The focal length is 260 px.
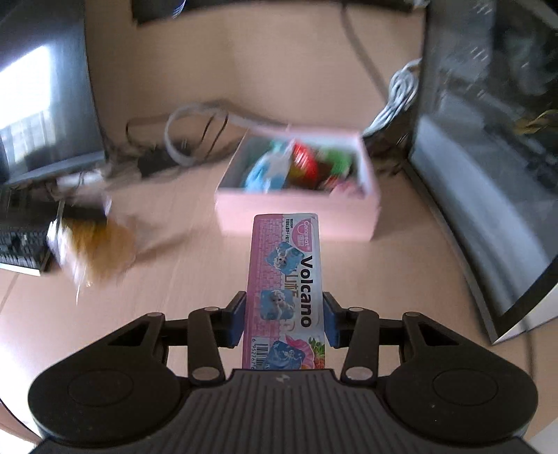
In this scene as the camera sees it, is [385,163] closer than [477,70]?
No

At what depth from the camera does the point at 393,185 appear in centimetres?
41.6

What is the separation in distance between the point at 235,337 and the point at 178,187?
0.390 metres

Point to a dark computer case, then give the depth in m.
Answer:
(488, 174), 0.225 m

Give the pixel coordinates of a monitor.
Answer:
(41, 87)

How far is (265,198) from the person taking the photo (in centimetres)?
29.7

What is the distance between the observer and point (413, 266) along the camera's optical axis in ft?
0.980

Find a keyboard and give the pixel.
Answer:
(21, 240)

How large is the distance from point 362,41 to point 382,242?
0.346 m

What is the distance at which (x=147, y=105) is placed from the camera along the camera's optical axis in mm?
424

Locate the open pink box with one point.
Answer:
[343,216]

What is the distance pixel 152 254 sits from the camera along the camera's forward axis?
0.327 metres

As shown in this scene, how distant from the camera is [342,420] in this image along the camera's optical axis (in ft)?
0.135

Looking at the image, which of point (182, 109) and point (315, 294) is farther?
point (182, 109)

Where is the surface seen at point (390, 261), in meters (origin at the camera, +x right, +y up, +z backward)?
(0.131, -0.026, -0.307)

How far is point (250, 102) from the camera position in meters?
0.438

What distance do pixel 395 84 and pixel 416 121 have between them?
0.299ft

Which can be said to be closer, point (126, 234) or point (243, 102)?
point (126, 234)

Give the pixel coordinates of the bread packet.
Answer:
[94,251]

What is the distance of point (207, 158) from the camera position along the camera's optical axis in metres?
0.480

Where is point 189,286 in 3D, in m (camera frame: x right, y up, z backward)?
(-0.110, -0.053, -0.290)

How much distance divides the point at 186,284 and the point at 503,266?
357 millimetres

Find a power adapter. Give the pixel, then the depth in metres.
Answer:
(157, 164), 0.454 metres
